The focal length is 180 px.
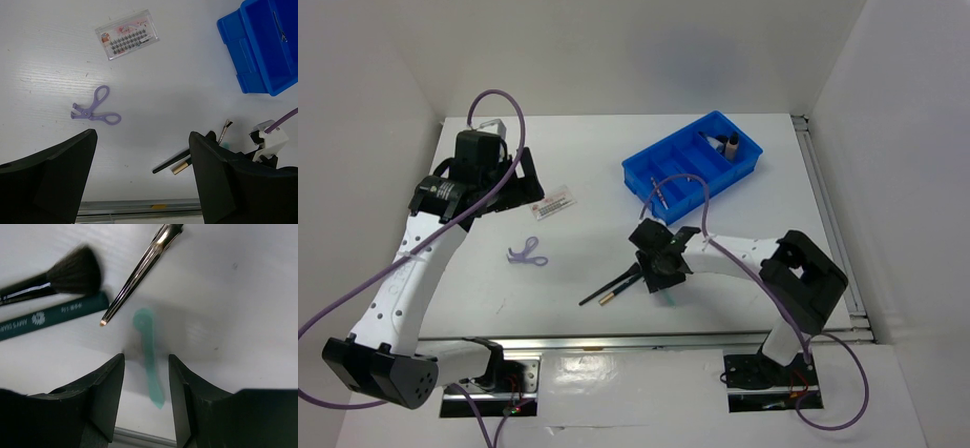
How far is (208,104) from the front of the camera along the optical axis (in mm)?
437

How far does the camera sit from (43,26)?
1.104 ft

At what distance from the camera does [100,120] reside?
37.7 centimetres

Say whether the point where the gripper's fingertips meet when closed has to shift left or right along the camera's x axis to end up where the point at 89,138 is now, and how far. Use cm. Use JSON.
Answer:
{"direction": "left", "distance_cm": 3.8}

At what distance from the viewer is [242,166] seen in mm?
77

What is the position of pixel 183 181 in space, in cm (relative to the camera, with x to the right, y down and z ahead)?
(8.4, 16.7, 44.7)

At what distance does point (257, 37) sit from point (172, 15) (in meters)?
0.218

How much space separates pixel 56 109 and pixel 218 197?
351 mm

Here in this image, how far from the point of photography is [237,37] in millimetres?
384

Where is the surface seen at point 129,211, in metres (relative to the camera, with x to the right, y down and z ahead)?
(-0.046, 0.229, 0.427)

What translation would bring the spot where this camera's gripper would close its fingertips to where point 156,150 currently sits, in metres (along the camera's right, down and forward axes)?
(0.024, 0.068, 0.271)

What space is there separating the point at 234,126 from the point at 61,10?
0.462 m

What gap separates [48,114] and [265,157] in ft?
1.402

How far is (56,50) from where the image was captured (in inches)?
13.65

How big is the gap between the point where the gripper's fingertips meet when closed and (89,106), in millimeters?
254

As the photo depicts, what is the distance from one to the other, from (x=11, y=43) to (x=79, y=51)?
11.8 cm

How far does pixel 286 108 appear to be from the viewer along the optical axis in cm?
49.6

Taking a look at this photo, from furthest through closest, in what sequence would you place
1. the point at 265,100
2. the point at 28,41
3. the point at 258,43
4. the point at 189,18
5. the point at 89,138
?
the point at 265,100, the point at 258,43, the point at 189,18, the point at 28,41, the point at 89,138

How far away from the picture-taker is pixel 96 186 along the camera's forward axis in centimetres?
39.7

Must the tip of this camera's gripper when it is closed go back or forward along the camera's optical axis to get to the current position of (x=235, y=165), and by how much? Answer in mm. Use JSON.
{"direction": "back", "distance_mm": 72}

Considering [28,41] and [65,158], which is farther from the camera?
[28,41]

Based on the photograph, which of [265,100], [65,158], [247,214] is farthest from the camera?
[265,100]

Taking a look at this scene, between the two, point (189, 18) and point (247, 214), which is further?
point (189, 18)

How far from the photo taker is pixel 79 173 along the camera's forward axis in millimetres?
115

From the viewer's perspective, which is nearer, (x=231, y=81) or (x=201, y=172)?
(x=201, y=172)

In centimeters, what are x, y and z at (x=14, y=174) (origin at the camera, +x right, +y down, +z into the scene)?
(-4.5, 2.1, 6.1)

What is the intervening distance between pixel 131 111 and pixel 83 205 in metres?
0.229
